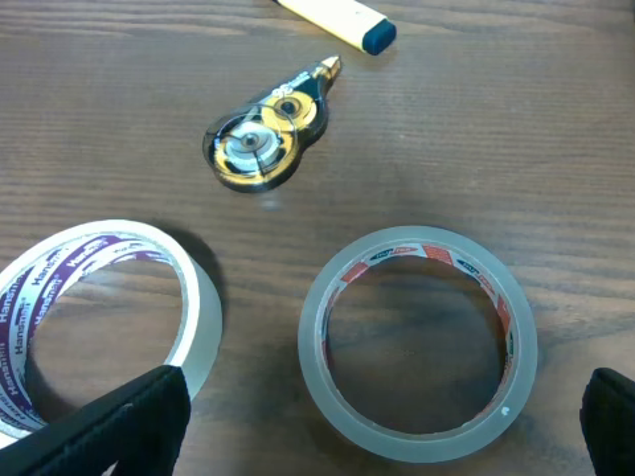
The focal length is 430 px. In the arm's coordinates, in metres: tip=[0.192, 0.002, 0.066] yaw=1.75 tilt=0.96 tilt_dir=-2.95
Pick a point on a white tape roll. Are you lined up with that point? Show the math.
White tape roll: at (101, 243)
Where the gripper would land if lowered vertically: (383, 422)
Offset right in the picture: about -0.123 m
Offset up in the picture: about 0.071 m
Picture right, in the arm's axes = (cos(yaw), sin(yaw)) = (cos(1.75), sin(1.75)) = (-0.178, 0.984)
Picture up, in the arm's axes = (-sin(yaw), cos(yaw)) = (-0.984, -0.178)
Move = offset right * picture right + offset up * picture up = -0.123 * (-0.178, 0.984) + 0.071 * (-0.984, -0.178) = (-0.048, -0.134) m
New position = tip + move = (0.192, 0.002) + (-0.048, -0.134) = (0.144, -0.132) m
Distance to move = sqrt((-0.048)^2 + (-0.134)^2) = 0.142 m
Lined up (within 0.02 m)? 0.142 >= 0.02, so no
